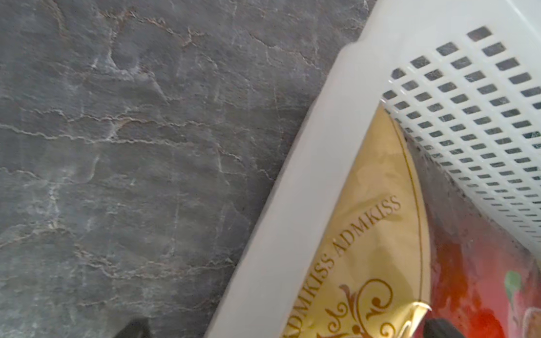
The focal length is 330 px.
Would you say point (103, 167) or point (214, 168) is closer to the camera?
point (103, 167)

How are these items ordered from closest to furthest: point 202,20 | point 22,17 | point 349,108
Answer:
point 349,108 < point 22,17 < point 202,20

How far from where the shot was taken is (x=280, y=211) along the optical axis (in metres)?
0.083

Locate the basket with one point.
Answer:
(318, 174)

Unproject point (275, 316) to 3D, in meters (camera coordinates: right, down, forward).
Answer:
(0.001, 0.034, 0.084)

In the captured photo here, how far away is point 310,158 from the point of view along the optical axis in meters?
0.085

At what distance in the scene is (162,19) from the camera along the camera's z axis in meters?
0.165

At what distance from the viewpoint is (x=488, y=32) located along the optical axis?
0.128m

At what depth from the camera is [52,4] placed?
0.147 metres

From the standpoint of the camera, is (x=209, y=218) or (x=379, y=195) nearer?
(x=379, y=195)

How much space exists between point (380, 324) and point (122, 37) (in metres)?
0.169

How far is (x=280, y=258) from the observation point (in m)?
0.084

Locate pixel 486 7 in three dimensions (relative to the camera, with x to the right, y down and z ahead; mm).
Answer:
(80, -56, 116)

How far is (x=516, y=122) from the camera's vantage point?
0.164 m

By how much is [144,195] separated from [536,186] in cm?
23.7

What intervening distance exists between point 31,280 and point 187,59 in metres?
0.120

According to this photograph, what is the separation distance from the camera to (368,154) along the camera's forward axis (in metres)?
0.151

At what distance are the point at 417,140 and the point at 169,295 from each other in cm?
17.0
